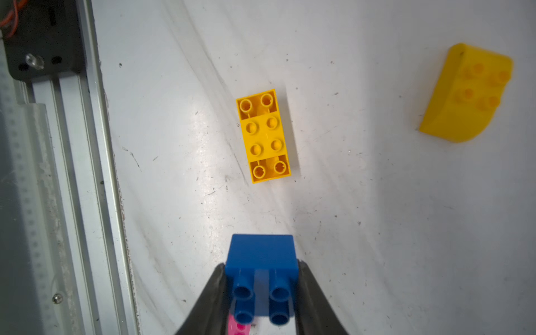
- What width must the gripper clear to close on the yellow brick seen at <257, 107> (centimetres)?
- 3.1 cm
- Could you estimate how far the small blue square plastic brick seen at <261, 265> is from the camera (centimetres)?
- 7.7 cm
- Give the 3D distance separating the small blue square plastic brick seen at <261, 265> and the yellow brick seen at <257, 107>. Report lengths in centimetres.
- 11.0 cm
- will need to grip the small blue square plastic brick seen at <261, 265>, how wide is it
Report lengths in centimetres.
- 2.9 cm
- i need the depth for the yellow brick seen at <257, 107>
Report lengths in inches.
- 5.9 in
